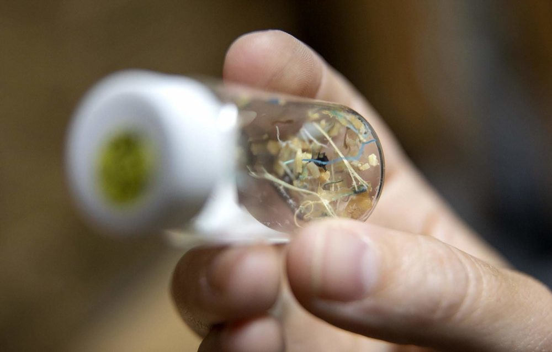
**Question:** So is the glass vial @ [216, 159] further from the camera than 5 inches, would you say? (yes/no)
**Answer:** No.

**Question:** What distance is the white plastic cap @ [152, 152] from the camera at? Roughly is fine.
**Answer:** 4 inches.

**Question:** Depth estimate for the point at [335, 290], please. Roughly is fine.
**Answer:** 5 inches.

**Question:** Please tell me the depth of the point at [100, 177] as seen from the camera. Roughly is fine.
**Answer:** 4 inches.

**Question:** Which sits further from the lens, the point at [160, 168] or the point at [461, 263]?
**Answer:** The point at [461, 263].

